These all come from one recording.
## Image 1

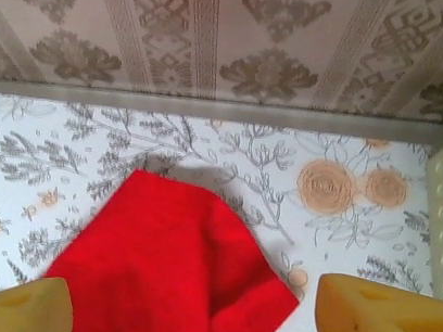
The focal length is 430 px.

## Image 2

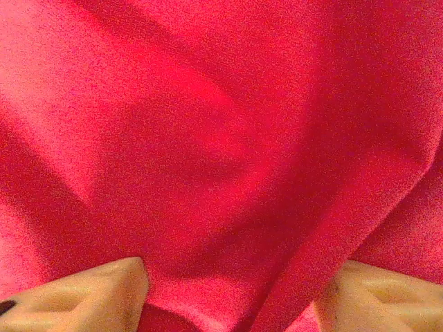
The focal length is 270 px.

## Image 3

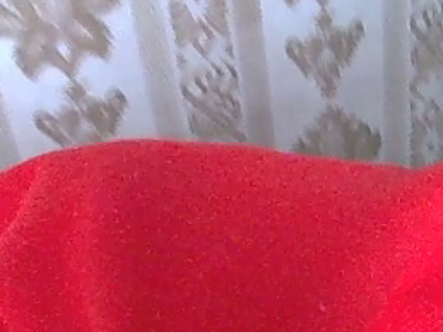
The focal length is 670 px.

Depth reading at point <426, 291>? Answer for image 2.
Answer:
6.5 cm or so.
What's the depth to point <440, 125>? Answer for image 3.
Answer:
I'd estimate 43.7 cm.
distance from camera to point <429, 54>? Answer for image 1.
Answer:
Point <429, 54> sits about 26.1 cm away.
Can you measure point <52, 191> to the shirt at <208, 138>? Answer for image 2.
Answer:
Best guess: 5.4 cm.
